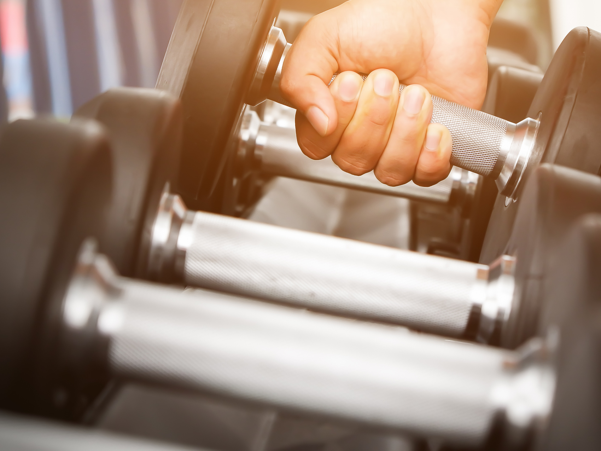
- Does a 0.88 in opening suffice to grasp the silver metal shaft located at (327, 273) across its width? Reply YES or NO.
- NO
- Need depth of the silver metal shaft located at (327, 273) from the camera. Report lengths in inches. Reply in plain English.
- By my estimate, the silver metal shaft located at (327, 273) is 15.1 in from the camera.
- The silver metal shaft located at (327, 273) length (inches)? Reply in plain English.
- In real life, the silver metal shaft located at (327, 273) is about 6.7 in long.
